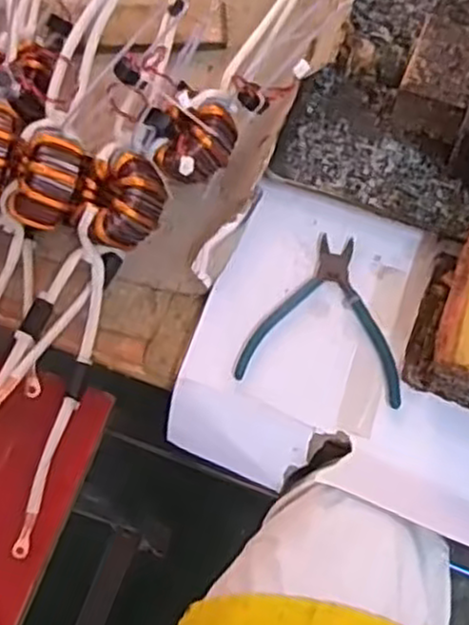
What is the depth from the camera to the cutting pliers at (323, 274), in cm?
59.5
